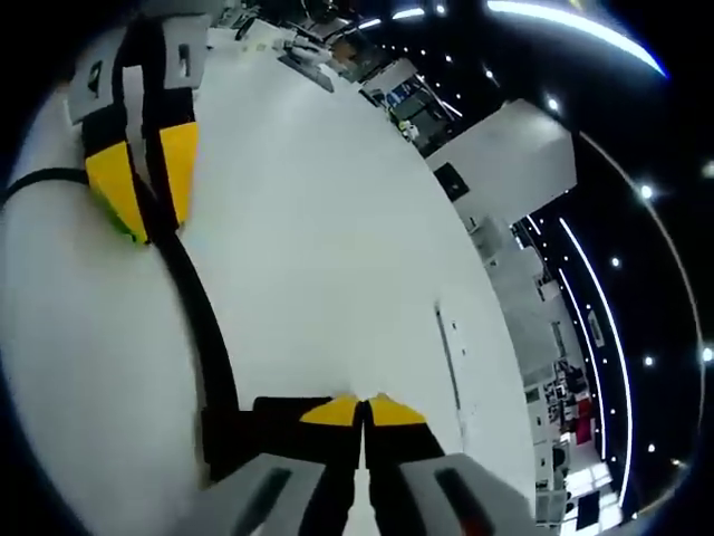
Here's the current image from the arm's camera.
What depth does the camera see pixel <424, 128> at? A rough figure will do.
Close to 183 inches.
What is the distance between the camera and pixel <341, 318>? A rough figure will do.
I'd say 6 inches.
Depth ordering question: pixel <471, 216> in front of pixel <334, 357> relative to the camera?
No.
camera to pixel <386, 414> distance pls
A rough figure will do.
3 inches.
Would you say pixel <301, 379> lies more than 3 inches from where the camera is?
Yes.
